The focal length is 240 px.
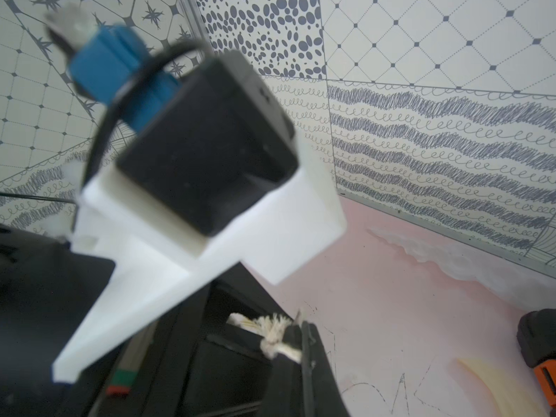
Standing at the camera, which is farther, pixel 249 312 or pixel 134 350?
pixel 249 312

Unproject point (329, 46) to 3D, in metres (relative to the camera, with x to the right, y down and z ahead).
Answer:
(0.099, -0.289, 0.437)

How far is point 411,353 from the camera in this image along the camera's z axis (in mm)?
350

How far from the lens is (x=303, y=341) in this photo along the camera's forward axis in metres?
0.08

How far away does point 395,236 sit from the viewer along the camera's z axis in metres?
0.49

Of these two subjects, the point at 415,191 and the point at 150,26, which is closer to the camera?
the point at 415,191

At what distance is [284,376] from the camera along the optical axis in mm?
69

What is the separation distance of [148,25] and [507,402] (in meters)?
0.94

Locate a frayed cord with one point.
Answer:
[278, 339]

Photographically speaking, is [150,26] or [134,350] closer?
[134,350]

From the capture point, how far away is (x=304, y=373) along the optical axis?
0.232 ft

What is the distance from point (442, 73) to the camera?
0.34 m

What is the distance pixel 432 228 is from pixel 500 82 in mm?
289

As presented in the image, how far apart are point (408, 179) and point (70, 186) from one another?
766 millimetres

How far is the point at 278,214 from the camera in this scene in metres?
0.05

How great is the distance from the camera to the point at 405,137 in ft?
1.42

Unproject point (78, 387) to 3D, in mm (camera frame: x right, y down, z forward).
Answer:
(-56, 48, 74)
